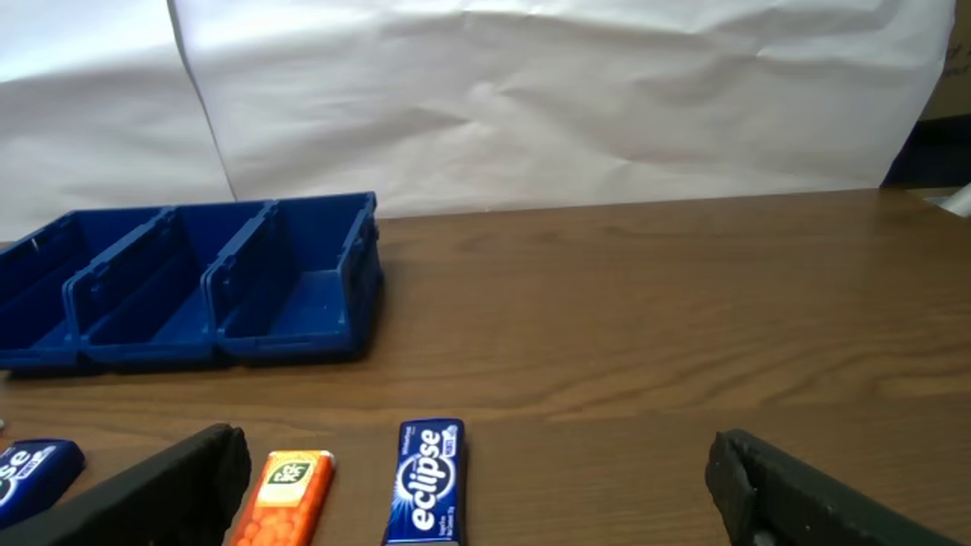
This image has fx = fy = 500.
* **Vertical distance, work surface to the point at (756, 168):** 3.9 cm.
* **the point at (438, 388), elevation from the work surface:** 0.0 cm.
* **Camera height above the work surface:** 24.3 cm.
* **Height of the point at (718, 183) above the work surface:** 2.3 cm.
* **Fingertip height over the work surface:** 16.6 cm.
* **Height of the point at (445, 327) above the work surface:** 0.0 cm.
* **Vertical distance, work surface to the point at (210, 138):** 11.5 cm.
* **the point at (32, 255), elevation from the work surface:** 6.8 cm.
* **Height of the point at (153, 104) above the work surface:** 15.5 cm.
